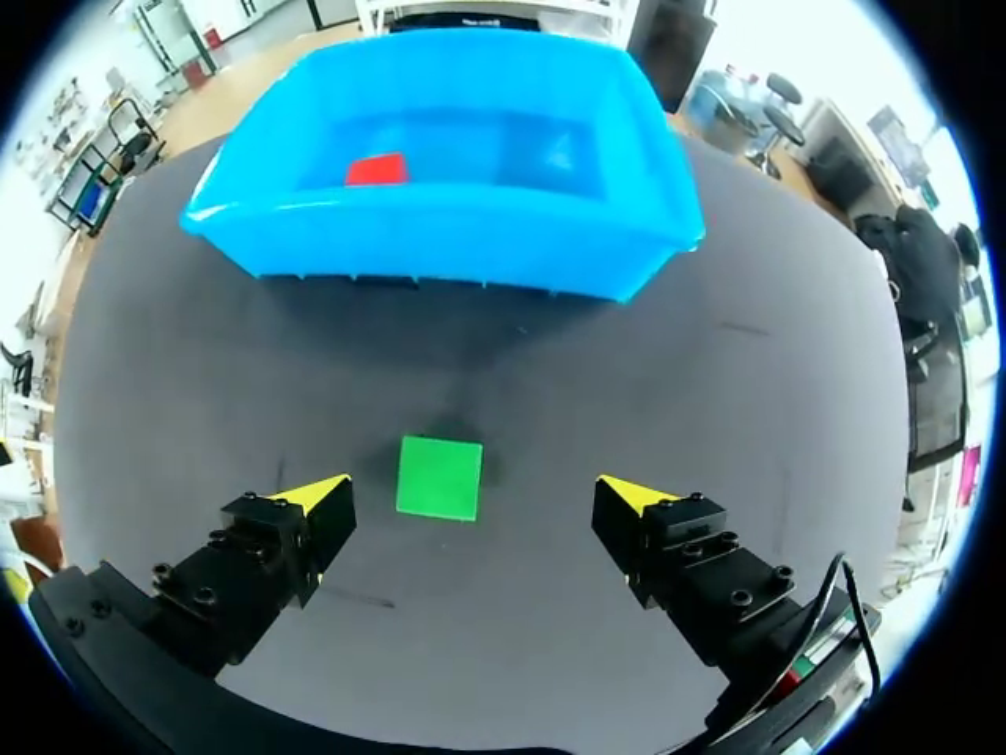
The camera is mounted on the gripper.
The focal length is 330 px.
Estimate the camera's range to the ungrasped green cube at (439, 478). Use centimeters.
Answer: It's 12 centimeters away.
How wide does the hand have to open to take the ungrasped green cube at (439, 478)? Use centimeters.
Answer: Maybe 3 centimeters.
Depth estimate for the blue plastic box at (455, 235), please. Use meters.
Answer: The camera is 0.12 meters from the blue plastic box at (455, 235).
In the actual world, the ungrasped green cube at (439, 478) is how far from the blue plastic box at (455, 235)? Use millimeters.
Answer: roughly 91 millimeters
